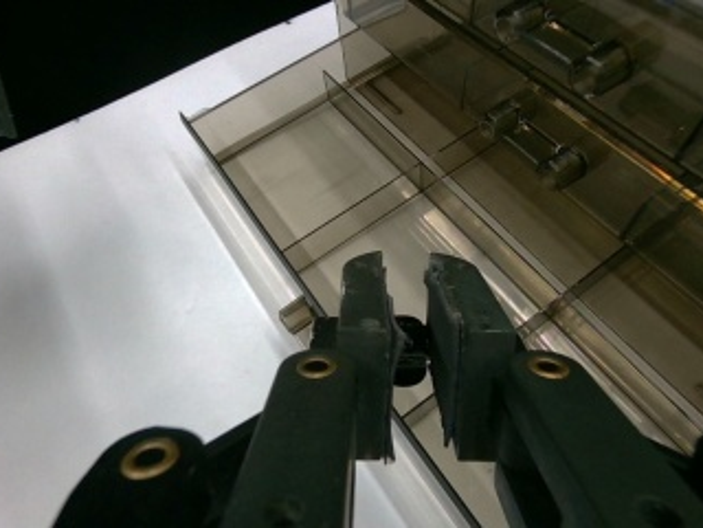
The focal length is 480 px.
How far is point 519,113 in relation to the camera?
0.144 m

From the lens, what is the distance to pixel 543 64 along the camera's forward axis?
12.4 centimetres

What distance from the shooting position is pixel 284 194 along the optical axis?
0.210 m

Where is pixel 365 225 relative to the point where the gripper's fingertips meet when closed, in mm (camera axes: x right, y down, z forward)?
(-6, -22, 82)

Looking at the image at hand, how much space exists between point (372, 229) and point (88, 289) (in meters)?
0.118

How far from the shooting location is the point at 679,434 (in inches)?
5.56

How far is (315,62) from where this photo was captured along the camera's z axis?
21.3 centimetres

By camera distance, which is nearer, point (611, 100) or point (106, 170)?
point (611, 100)

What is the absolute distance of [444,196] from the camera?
0.645 feet

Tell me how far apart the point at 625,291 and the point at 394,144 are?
112mm

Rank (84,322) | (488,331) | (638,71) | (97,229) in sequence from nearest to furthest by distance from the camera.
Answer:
(488,331) < (638,71) < (84,322) < (97,229)

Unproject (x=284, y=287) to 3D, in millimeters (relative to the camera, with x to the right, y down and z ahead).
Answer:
(-26, 9, 187)

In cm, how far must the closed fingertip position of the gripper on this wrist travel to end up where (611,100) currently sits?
6.9

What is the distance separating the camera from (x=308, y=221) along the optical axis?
0.201m

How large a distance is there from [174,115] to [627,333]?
226 millimetres

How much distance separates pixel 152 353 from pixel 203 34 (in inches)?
8.08

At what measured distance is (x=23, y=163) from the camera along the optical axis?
241 mm

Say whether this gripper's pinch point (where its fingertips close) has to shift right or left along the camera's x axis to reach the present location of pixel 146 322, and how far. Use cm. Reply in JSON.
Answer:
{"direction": "left", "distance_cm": 9.2}

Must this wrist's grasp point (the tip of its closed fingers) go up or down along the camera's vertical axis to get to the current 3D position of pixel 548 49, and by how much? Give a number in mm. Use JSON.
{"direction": "up", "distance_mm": 59}

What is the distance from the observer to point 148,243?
0.206 m

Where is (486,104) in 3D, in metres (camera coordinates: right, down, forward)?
(0.045, -0.053, 0.157)

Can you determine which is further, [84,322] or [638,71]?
[84,322]

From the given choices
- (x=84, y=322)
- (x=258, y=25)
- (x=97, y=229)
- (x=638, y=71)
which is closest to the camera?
(x=638, y=71)

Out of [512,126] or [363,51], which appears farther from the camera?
[363,51]

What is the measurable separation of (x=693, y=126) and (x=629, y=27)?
0.025 meters

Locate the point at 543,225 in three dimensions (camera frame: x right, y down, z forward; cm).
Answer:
(7.5, -1.5, 18.4)

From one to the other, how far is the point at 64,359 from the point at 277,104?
137 millimetres
